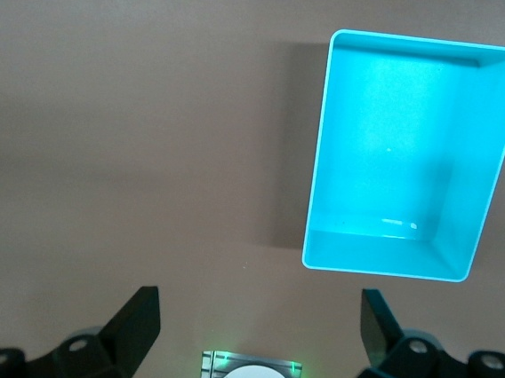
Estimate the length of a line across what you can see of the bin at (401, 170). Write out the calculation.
Physical span ≈ 25.1 cm
Edges: (317, 146), (501, 170)
Span in pixels = sqrt((501 - 317)^2 + (170 - 146)^2) = 186 px
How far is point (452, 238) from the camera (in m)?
0.512
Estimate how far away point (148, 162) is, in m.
0.556
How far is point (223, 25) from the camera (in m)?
0.492
